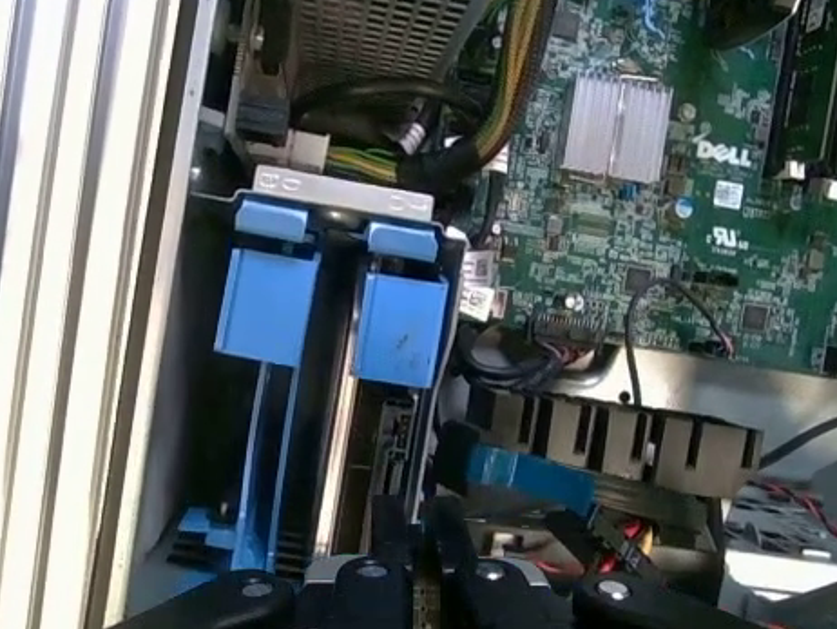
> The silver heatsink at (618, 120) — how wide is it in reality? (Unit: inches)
Maybe 1.7 inches.
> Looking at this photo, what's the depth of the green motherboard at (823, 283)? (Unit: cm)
32.9 centimetres from the camera.
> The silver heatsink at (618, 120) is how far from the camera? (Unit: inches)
Maybe 12.3 inches.
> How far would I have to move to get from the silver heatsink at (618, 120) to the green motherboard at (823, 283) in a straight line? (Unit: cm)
I get 12.6 centimetres.
